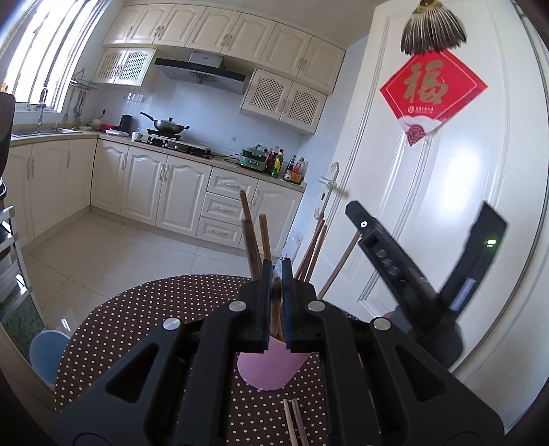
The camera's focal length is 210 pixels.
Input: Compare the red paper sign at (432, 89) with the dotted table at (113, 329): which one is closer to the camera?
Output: dotted table
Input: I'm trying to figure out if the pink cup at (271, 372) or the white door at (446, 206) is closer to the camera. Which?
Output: pink cup
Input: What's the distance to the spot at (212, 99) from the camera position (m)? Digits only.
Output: 1.866
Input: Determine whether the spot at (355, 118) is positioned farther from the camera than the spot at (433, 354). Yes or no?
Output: Yes
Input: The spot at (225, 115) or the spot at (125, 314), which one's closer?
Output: spot at (125, 314)
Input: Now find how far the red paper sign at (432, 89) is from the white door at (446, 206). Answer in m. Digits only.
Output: 0.349
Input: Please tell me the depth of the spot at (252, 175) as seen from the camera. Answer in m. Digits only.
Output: 1.696
